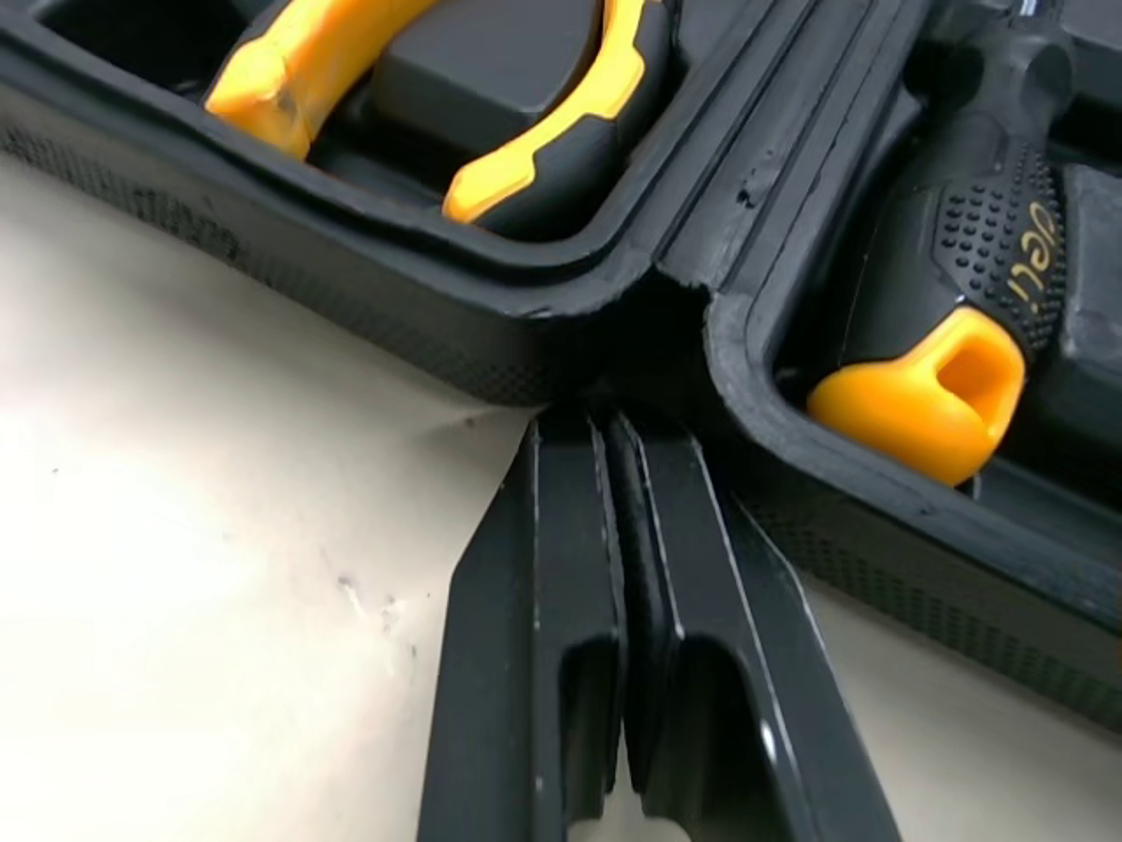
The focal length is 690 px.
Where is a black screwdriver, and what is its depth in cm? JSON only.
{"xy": [952, 314], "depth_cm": 7.8}
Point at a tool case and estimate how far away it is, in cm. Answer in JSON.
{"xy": [675, 293], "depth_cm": 7.9}
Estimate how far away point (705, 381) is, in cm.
7.2
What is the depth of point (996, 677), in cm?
8.9
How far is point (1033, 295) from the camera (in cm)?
8.3
